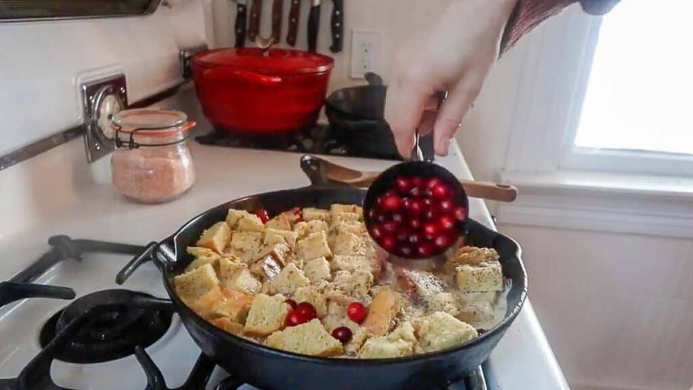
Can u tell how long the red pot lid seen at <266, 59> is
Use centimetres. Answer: 26 cm
